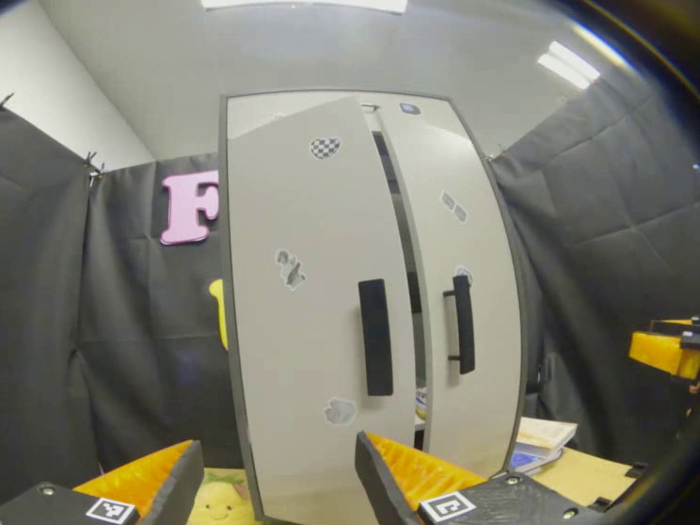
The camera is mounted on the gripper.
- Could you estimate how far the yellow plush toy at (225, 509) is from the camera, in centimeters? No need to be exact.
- Around 43 centimeters.
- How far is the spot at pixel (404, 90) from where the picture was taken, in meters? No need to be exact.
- Maybe 0.61 meters.
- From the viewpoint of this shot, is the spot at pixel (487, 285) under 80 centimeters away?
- yes
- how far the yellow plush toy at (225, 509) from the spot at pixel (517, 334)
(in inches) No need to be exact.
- The distance is about 31 inches.
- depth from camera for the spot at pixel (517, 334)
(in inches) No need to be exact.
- Approximately 21 inches.
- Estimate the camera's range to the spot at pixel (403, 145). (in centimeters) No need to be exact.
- Roughly 56 centimeters.
